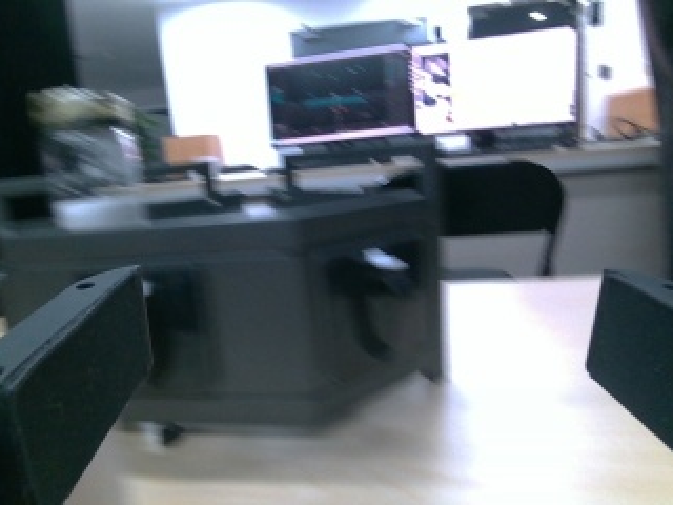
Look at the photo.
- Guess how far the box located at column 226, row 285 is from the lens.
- 200 mm
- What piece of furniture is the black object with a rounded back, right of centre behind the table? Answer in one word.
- Chair
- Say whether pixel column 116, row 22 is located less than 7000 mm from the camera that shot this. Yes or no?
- yes
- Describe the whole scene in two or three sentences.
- A blurry indoor view shows a light wood-coloured table with a large dark grey, angular structure standing on it, between two black gripper fingers at the sides of the picture. Behind it are a black chair and a desk with two lit screens, one dark and one mostly white. The wall behind the screens is very bright.
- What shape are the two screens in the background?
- Wide rectangles
